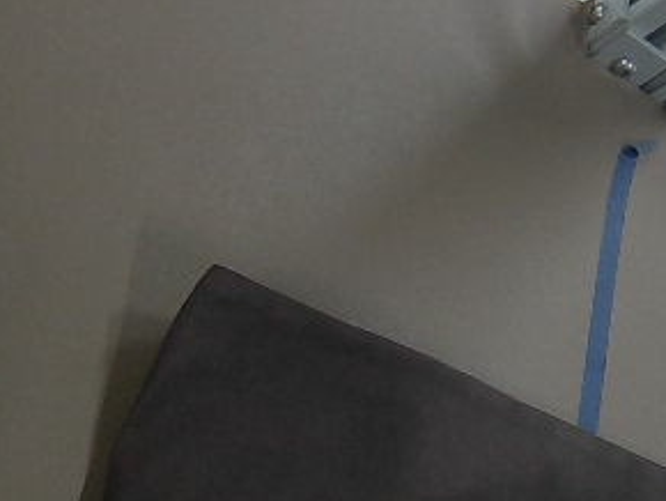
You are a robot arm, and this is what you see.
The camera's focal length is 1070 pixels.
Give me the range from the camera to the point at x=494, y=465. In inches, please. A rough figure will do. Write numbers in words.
fifteen inches
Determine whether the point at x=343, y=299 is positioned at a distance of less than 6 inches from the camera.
no
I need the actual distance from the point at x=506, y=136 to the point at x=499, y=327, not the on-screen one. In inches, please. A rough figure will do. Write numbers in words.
three inches
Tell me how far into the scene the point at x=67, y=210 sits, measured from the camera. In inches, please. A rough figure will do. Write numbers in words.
thirteen inches
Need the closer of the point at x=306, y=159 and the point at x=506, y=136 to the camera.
the point at x=306, y=159
